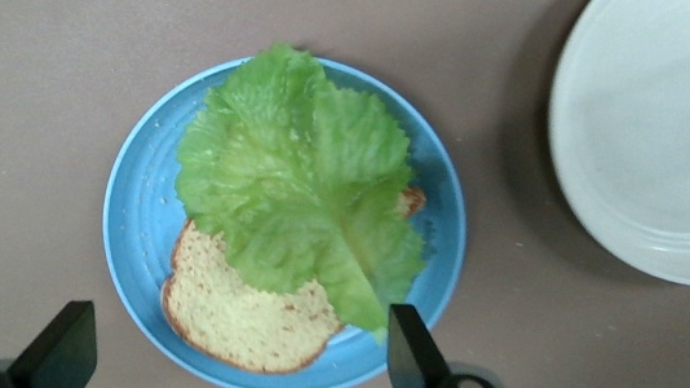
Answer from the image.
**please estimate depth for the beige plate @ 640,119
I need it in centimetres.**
That's 27.4 centimetres.

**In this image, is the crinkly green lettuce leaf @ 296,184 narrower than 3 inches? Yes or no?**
no

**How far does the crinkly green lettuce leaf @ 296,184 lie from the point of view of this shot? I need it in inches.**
Maybe 9.9 inches.

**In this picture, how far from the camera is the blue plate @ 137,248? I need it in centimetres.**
Maybe 29.1 centimetres.

